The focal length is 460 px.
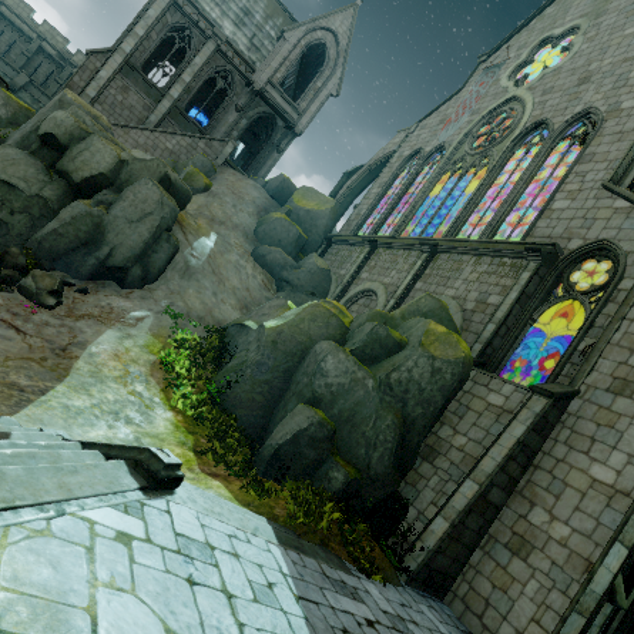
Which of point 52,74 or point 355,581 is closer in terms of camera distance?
point 355,581

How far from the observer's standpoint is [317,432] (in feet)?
36.9

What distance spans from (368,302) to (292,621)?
683 inches

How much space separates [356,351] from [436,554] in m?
5.76

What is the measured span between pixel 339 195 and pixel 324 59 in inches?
456

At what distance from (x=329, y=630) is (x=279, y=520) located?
10.6 feet

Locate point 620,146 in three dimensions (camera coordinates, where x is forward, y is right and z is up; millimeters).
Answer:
(16037, 10621, 5919)

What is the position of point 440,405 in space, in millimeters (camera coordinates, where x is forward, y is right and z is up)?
(12223, 3407, -2447)

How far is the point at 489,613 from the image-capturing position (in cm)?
994

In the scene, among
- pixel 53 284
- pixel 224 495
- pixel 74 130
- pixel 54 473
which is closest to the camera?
pixel 54 473

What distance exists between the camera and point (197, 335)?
1622 centimetres

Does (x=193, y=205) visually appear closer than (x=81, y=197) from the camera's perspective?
No

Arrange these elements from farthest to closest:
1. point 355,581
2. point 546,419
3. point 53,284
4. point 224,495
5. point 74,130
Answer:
point 74,130 > point 53,284 > point 546,419 > point 224,495 > point 355,581

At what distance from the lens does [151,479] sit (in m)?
6.65

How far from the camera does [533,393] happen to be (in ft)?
38.3

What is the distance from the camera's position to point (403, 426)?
12.2 m

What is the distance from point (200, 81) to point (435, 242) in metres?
21.1

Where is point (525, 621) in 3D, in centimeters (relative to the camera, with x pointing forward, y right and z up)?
(933, 455, -668)

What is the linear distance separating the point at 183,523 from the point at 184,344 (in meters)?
9.39

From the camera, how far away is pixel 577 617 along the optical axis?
29.4 feet

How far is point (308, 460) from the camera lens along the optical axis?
11.2m

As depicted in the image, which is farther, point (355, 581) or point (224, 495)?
point (224, 495)

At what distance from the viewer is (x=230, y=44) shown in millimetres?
31365
